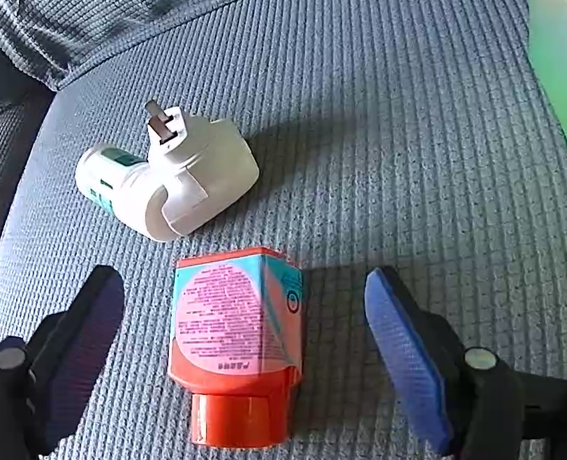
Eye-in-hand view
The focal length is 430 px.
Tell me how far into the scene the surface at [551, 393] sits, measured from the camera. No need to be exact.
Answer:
~72mm
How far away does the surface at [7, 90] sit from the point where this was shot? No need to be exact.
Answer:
~422mm
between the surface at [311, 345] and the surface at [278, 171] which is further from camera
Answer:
The surface at [278, 171]
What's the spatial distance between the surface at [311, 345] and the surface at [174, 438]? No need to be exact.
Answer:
~84mm
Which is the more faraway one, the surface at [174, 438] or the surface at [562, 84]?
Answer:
The surface at [174, 438]
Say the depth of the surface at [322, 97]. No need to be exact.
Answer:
~231mm
